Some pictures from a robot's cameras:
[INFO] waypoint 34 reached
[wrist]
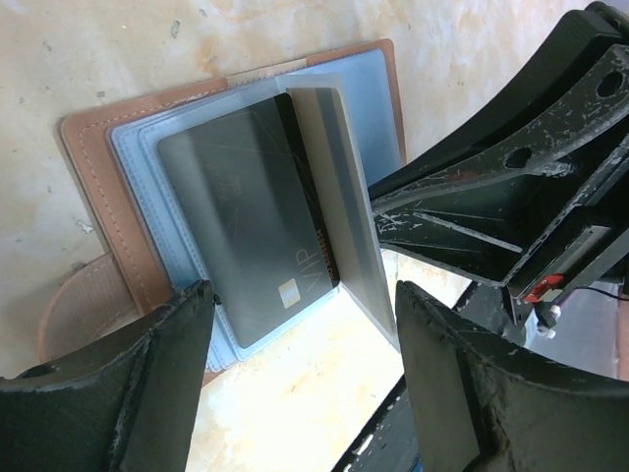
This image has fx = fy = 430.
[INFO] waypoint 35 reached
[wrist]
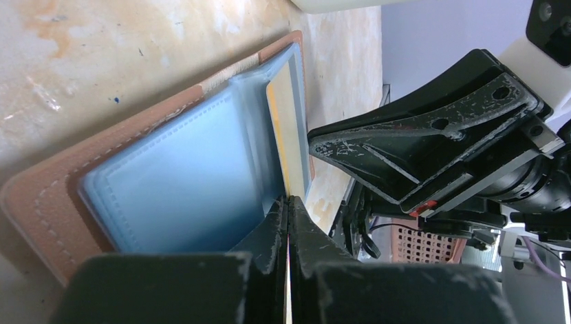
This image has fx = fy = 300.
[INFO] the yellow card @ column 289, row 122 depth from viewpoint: 15.6 centimetres
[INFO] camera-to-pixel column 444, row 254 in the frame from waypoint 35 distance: 74.2 centimetres
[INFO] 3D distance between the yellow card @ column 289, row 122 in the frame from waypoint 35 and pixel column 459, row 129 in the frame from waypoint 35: 9.7 centimetres
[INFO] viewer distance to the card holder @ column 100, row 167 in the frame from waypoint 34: 12.7 centimetres
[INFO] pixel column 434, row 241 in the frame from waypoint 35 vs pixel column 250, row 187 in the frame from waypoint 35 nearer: pixel column 250, row 187 in the frame from waypoint 35
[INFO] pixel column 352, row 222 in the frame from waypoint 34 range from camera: 16.7 centimetres
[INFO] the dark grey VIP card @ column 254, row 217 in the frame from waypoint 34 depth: 16.2 centimetres
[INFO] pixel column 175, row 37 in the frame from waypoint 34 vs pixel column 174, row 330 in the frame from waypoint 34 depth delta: 3.7 centimetres
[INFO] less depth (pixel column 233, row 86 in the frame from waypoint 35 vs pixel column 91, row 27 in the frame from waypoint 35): pixel column 91, row 27 in the frame from waypoint 35
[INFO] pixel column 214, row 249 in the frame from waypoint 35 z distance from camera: 8.0 centimetres
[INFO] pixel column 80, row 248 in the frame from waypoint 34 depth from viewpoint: 12.6 centimetres
